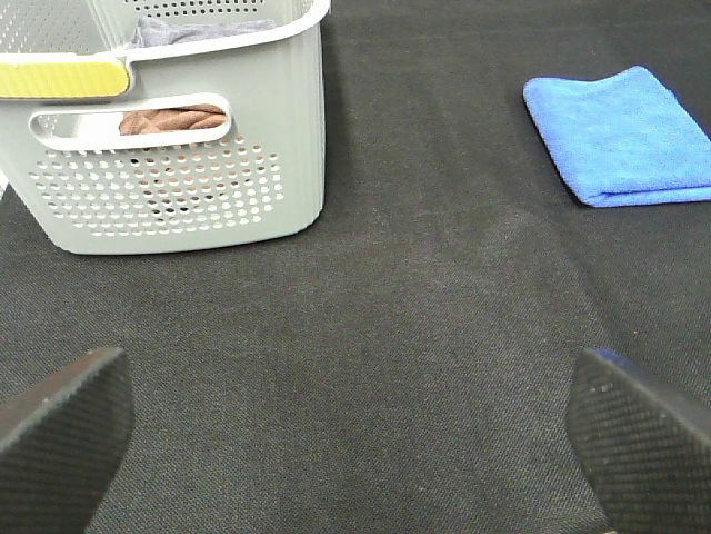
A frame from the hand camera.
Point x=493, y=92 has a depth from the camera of 0.55 metres.
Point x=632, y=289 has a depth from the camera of 0.39 metres.
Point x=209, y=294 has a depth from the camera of 0.40 metres.
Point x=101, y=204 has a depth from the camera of 0.37 metres.
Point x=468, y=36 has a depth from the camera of 0.61 metres.
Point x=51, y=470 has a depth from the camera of 0.08 metres.
